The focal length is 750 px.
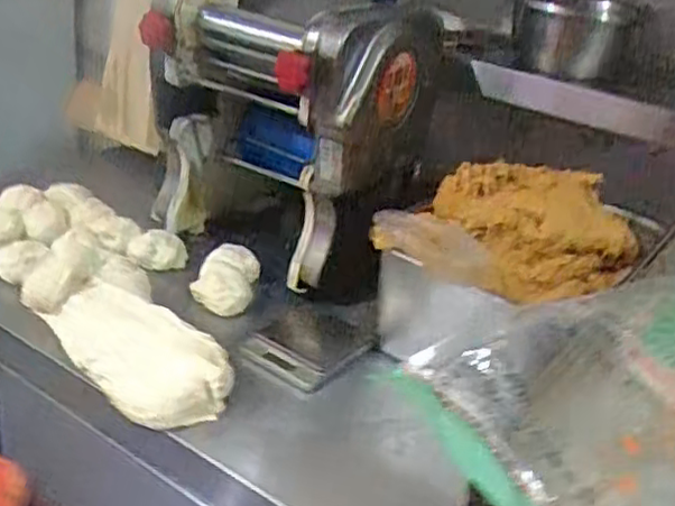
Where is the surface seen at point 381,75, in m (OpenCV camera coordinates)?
(0.053, -0.212, 0.902)

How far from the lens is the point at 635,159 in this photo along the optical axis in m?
1.071

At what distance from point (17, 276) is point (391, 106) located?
51.3 centimetres

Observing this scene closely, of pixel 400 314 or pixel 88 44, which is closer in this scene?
pixel 400 314

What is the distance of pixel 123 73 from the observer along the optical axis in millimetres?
1089

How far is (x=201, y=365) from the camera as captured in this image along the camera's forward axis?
0.762m

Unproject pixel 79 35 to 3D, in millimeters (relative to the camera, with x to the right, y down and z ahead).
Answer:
(-601, -506, 1748)

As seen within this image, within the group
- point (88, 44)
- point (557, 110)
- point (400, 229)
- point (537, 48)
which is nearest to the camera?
point (400, 229)

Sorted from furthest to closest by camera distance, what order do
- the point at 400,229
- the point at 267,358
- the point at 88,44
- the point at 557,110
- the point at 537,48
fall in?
the point at 88,44 → the point at 537,48 → the point at 557,110 → the point at 267,358 → the point at 400,229

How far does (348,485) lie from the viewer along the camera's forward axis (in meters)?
0.908

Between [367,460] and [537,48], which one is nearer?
[367,460]

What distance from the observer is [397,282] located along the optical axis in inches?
34.59

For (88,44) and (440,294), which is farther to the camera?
(88,44)

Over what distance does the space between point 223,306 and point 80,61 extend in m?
1.065

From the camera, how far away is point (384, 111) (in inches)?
39.86

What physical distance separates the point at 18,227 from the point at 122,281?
22.8 cm

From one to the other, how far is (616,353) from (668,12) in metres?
0.766

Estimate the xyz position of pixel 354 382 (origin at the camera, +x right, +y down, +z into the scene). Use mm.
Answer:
(20, 145, 848)

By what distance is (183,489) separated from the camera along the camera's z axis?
0.767 m

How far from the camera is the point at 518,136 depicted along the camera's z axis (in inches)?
42.78

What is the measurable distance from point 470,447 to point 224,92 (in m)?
0.688

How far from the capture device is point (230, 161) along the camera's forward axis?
1108 millimetres

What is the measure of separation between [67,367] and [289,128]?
38.2 cm
